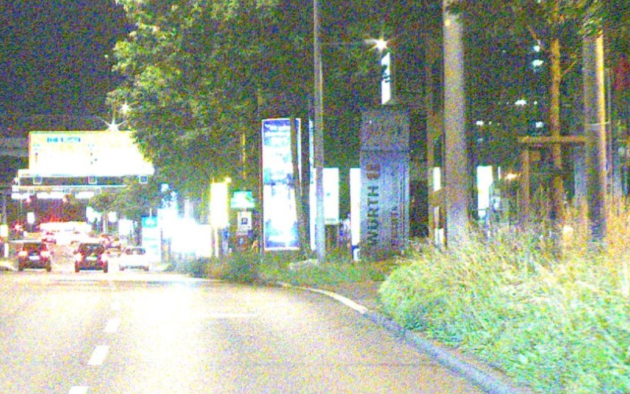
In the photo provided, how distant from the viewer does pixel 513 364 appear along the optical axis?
71.6 ft

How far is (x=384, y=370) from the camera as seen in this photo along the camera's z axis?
2399 cm

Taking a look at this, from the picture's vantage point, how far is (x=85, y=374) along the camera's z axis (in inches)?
901

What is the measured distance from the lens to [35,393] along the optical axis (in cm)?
2081

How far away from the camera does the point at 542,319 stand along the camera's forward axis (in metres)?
21.9

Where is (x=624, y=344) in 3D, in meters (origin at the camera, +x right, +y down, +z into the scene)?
(2.09, 0.99, 18.25)

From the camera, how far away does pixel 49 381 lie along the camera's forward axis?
21810 millimetres

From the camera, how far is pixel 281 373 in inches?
917

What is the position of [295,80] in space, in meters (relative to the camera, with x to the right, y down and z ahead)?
(-0.48, -2.83, 66.06)

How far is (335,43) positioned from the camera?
6548 centimetres

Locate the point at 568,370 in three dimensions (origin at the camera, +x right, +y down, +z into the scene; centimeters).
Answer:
(176, 119, 1868)

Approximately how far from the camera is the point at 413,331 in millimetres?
30361
